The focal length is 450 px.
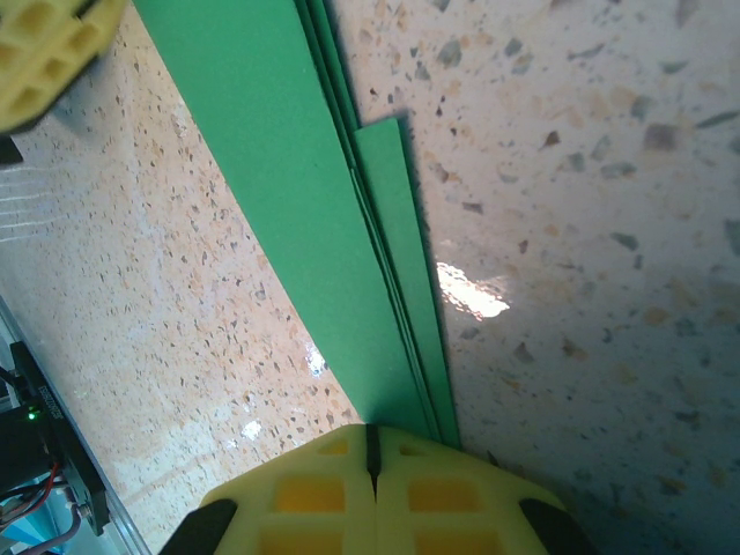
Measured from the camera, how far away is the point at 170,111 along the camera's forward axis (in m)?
0.12

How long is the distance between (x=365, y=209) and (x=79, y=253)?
0.20 meters

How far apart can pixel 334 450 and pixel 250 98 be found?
69 millimetres

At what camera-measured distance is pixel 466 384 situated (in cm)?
7.5

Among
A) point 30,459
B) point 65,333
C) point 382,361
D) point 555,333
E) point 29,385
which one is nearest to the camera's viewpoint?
point 555,333

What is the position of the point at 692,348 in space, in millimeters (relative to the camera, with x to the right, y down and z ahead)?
(37, 8, 51)

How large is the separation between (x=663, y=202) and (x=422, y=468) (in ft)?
0.16

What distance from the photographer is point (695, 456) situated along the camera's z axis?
5.4 centimetres

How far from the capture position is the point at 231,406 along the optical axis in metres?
0.14

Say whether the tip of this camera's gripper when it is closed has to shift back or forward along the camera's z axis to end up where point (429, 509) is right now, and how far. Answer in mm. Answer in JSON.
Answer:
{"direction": "back", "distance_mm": 24}

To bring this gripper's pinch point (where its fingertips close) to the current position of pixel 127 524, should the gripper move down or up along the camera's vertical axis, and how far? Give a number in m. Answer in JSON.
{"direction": "down", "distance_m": 0.135}

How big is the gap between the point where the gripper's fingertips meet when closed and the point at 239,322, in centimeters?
5.4

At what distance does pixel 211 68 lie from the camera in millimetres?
97

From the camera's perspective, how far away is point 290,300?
10.4cm

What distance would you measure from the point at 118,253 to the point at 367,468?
5.99 inches

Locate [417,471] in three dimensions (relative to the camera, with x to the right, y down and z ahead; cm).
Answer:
(0.7, 2.9, 7.0)

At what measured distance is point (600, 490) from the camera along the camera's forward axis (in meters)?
0.06

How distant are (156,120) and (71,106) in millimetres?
74

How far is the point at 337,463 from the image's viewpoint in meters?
0.07

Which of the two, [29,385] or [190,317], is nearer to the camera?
[190,317]

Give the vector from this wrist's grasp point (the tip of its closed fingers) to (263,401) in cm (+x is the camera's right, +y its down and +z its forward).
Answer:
(-3.2, -0.1, 3.4)

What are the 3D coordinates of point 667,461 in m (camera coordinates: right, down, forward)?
(0.037, 0.023, 0.056)

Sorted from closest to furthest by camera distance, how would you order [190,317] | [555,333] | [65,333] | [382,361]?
[555,333]
[382,361]
[190,317]
[65,333]

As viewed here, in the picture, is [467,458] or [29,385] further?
[29,385]

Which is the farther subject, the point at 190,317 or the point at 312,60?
the point at 190,317

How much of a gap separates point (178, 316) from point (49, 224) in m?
0.15

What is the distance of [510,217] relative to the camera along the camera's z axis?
0.204 ft
